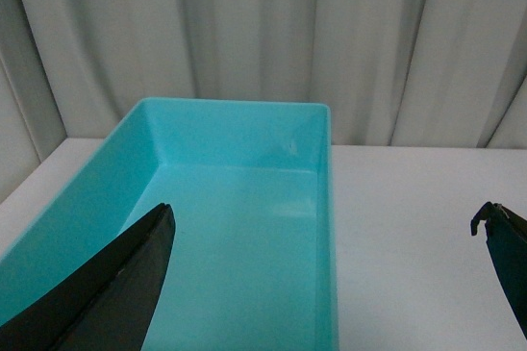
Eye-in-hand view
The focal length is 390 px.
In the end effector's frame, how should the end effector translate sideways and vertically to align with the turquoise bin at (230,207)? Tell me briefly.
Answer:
It's 78 mm left and 248 mm down.
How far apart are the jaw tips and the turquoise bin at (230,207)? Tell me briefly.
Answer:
Around 379 mm, I'd say.
